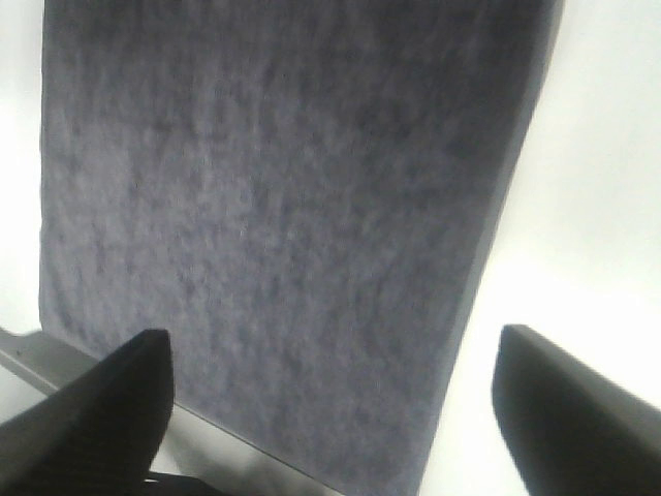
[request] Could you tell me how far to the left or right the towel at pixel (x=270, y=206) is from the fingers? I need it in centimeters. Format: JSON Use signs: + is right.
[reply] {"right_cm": -3}
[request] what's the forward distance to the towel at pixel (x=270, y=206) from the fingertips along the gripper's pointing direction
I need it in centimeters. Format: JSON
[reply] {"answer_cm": 18}
